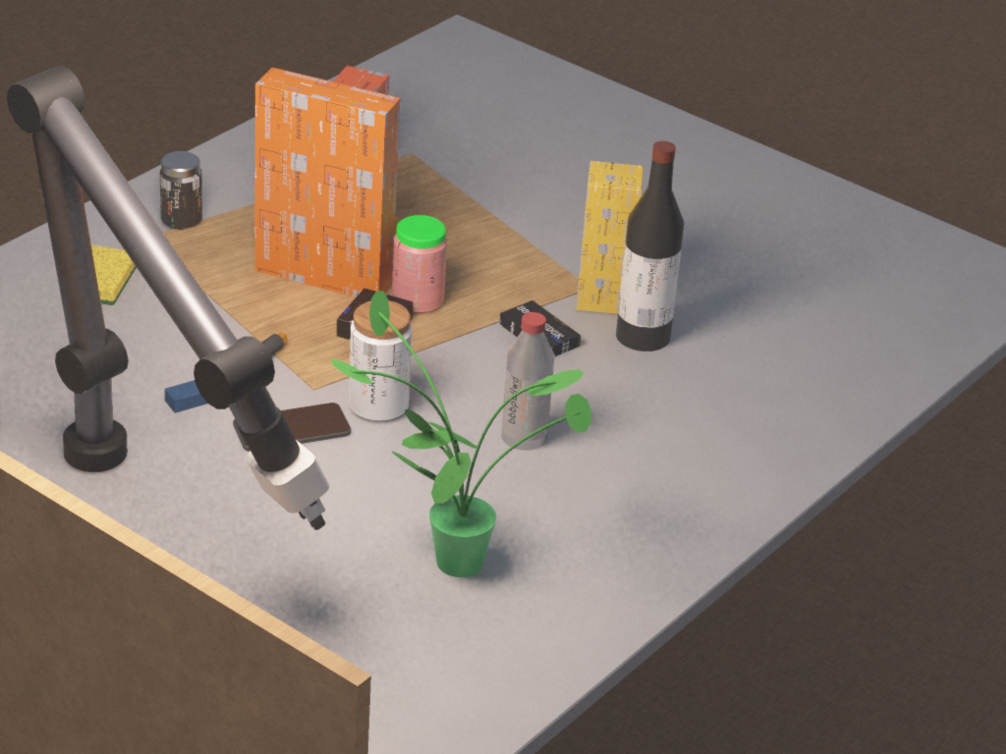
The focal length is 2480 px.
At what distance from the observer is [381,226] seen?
3382mm

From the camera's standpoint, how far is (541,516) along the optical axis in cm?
308.7

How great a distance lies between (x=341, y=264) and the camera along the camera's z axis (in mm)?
3438

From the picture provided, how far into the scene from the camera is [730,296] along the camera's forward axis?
3524mm

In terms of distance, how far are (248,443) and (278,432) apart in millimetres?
38

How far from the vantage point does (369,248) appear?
11.175 feet

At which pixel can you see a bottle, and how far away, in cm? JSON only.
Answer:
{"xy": [521, 374], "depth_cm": 313.2}

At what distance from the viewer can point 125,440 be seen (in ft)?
10.209

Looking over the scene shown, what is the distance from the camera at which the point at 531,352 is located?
3120 mm

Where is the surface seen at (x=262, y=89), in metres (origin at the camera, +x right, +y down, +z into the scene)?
(-0.322, -0.385, 3.329)

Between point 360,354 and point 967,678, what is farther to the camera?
point 967,678

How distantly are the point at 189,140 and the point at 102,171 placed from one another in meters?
2.284

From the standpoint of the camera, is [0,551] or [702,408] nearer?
[0,551]

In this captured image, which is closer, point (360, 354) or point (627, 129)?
point (360, 354)

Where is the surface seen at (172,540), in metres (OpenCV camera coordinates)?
(-0.400, 0.198, 3.006)

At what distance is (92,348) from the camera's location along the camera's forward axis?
3.019m

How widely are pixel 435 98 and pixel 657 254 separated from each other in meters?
0.762

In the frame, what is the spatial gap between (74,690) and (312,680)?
414mm
